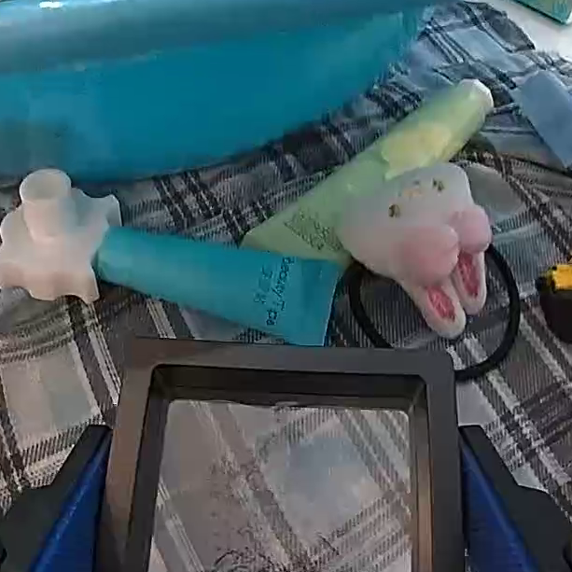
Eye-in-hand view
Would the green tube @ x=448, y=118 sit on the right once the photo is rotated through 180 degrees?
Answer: No
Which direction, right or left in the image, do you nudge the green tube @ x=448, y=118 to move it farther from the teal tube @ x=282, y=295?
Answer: Right
